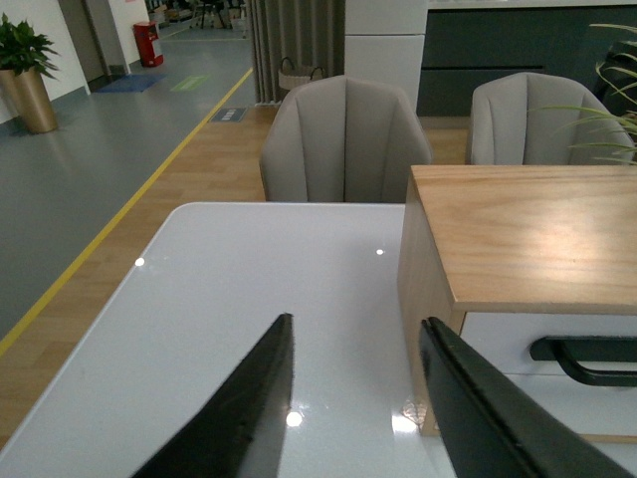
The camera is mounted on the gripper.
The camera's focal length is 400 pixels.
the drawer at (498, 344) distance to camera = 345 mm
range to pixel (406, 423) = 462 mm
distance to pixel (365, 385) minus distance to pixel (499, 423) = 439 mm
